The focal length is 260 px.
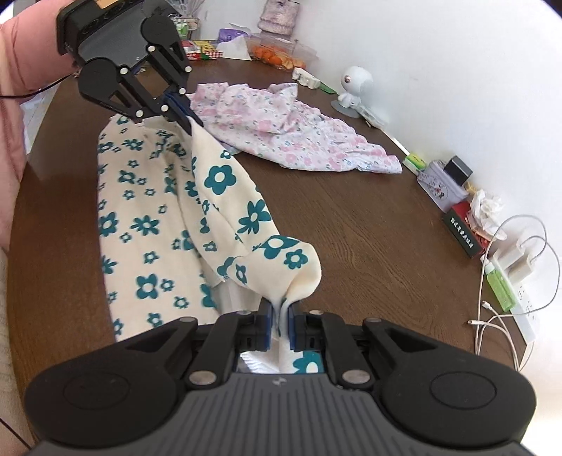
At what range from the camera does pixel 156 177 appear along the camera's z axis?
12.18 inches

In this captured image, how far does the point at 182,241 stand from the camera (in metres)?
0.268

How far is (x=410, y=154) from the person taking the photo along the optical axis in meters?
0.549

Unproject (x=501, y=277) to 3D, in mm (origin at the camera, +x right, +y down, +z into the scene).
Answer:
(424, 76, 368)

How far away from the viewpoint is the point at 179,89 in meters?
0.234

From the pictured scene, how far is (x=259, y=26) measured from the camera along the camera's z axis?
758 mm

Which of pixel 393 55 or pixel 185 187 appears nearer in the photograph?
pixel 185 187

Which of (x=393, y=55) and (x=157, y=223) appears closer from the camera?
(x=157, y=223)

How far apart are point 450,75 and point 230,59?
0.646m

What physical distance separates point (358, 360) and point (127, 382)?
0.192 ft

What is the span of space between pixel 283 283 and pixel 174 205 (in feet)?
0.725

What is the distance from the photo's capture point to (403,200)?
1.475 ft

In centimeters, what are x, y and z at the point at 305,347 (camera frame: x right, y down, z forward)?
(0.9, 4.1, 9.2)

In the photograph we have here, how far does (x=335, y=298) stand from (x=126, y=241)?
0.238 m

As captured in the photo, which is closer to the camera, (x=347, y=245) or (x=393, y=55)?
(x=347, y=245)

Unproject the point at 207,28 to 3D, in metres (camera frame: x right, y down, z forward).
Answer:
(-0.562, -1.598, 1.467)

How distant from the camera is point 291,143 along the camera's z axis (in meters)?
0.415

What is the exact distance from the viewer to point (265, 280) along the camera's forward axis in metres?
0.130

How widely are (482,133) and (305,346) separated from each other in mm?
587

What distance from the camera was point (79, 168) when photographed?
0.295 metres

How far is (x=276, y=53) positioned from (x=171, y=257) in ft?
2.550

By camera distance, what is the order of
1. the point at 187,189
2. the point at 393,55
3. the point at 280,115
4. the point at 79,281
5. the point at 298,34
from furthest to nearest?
the point at 298,34 > the point at 393,55 > the point at 280,115 > the point at 187,189 > the point at 79,281

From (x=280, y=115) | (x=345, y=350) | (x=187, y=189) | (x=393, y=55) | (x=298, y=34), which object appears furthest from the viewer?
(x=298, y=34)
